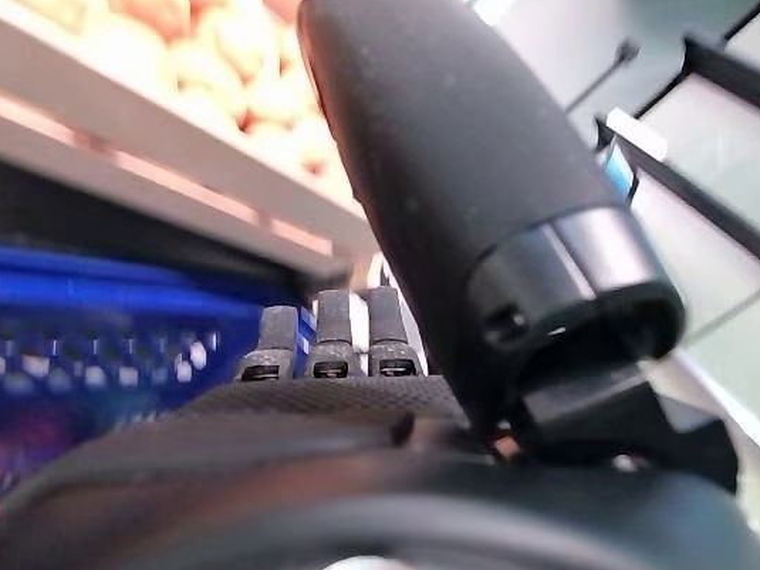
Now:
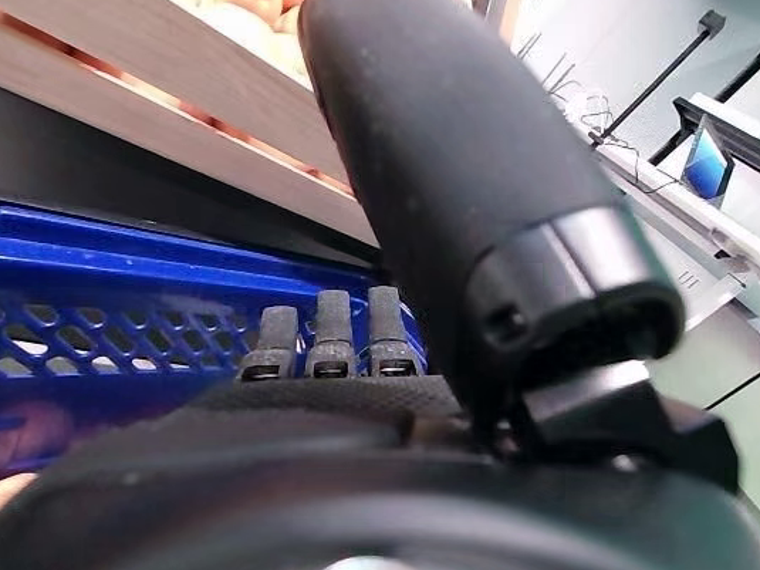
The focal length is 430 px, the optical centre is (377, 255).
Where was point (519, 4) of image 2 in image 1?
hidden
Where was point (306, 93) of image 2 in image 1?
[192, 120]
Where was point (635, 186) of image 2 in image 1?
hidden
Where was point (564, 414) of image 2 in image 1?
on the gripper
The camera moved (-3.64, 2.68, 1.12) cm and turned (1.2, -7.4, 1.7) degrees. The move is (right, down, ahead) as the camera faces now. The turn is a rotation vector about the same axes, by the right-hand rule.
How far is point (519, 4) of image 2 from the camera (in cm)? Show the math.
Same point in image 1: hidden, so can't triangulate
Estimated depth ≈ 47.6 cm
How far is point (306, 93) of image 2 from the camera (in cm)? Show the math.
Same point in image 1: (192, 120)
Lens distortion: small
With the camera's turn undone = (192, 120) rotated by (-1.2, 7.4, -1.7) degrees = (252, 140)
Shift in x = 252 - 306 = -54 px
Pixels from centre = 252 - 377 = -125 px
Depth = (focal length · move right - pixels from centre · move ahead) / shift = (430 · (-3.64) - (-125) · 1.12) / (-54) = (-1565.2 - (-140)) / (-54) = -1425.2 / (-54) = 26.4 cm
